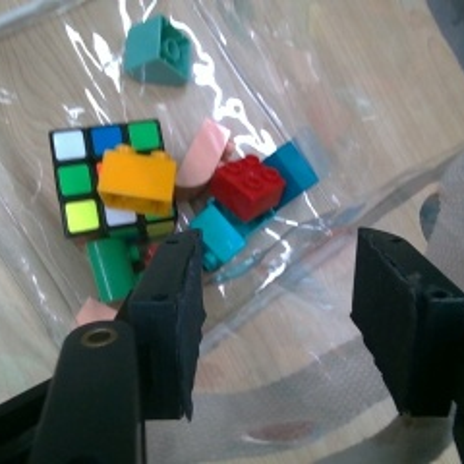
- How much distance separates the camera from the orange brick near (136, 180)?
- 18.2 cm
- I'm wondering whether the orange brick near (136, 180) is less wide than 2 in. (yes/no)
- yes
